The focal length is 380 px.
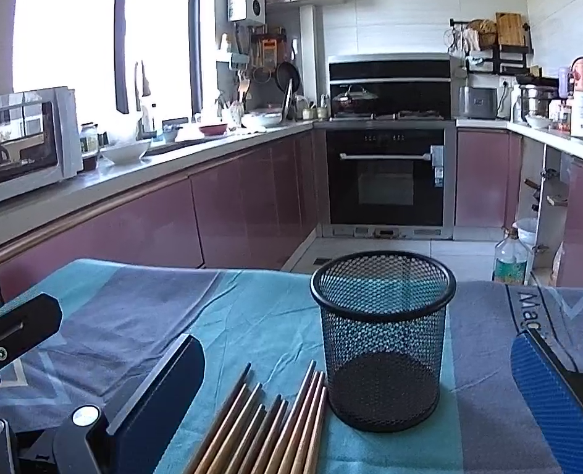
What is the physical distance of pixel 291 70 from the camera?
2.839 m

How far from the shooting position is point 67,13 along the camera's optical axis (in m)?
1.282

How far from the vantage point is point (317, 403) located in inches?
10.26

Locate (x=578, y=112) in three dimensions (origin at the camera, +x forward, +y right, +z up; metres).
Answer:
(1.312, 1.304, 0.590)

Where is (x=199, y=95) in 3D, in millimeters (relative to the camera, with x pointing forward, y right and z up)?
(2412, -650, 946)

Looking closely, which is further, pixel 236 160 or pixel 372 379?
pixel 236 160

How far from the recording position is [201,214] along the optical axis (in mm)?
1298

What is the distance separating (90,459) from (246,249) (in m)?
1.596

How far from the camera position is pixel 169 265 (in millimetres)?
1123

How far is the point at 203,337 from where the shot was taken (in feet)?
1.184

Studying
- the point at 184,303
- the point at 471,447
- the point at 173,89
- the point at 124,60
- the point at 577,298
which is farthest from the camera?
the point at 173,89

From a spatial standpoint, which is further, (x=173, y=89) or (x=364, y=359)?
(x=173, y=89)

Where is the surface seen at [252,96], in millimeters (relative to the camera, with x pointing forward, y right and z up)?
(2697, -313, 1037)

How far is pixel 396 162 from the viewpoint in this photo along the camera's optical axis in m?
2.360

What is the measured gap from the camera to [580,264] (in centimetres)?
99.2

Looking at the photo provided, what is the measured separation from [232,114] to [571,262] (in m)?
2.058

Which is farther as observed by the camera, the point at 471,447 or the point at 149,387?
the point at 471,447

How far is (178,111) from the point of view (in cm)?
232.1

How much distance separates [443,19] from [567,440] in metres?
3.069

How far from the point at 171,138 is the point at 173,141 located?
2.9cm

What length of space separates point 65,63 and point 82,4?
1.020 feet

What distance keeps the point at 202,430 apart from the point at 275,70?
2928mm

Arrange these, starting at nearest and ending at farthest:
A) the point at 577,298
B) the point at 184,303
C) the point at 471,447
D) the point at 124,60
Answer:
1. the point at 471,447
2. the point at 577,298
3. the point at 184,303
4. the point at 124,60
